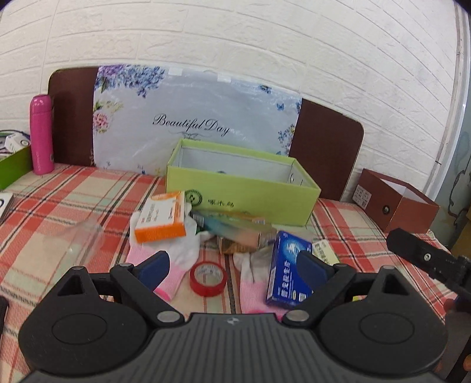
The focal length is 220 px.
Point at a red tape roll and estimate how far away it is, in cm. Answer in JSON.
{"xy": [208, 278], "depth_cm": 25.3}
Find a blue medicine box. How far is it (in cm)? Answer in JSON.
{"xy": [288, 290], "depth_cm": 23.6}
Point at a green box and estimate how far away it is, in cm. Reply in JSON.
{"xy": [220, 177], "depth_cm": 35.5}
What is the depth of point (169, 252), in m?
0.277
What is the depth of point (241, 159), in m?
0.505
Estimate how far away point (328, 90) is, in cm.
46.7
